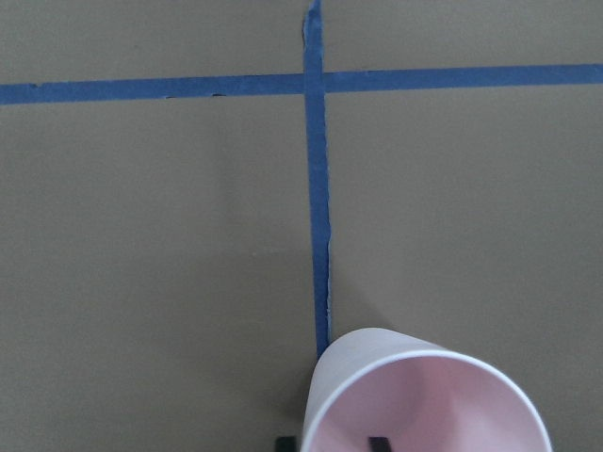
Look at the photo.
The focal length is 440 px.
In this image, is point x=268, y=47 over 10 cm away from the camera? yep
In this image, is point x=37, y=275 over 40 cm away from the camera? nope
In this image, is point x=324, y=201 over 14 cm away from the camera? yep
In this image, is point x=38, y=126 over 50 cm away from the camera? nope
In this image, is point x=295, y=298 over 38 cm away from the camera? nope
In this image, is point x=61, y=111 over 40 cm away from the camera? nope
